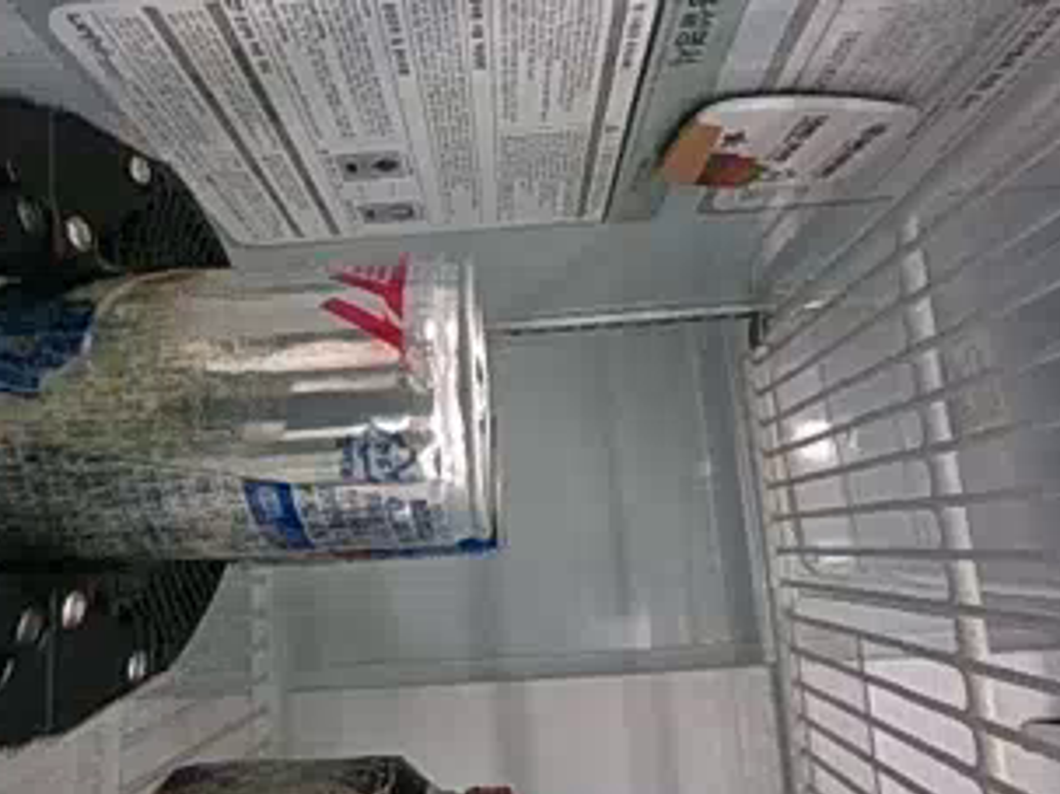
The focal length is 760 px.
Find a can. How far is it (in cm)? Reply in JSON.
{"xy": [183, 414], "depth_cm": 12.6}
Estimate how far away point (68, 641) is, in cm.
12.3
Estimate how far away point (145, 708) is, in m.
0.296
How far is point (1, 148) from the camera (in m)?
0.115
